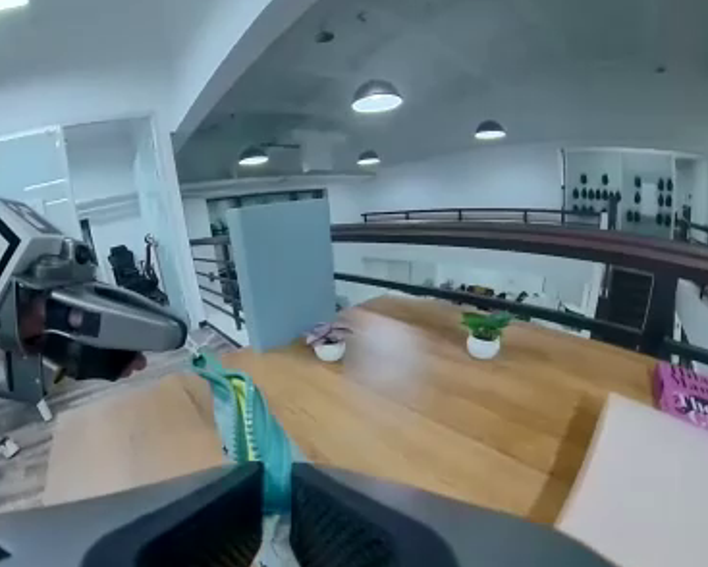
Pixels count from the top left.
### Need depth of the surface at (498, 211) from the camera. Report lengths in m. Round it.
5.66

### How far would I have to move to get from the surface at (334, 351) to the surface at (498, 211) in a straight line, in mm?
6060

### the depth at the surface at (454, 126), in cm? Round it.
530

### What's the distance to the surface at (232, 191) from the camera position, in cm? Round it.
512

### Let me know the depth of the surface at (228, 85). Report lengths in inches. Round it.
72

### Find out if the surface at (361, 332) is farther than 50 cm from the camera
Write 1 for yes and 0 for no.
1

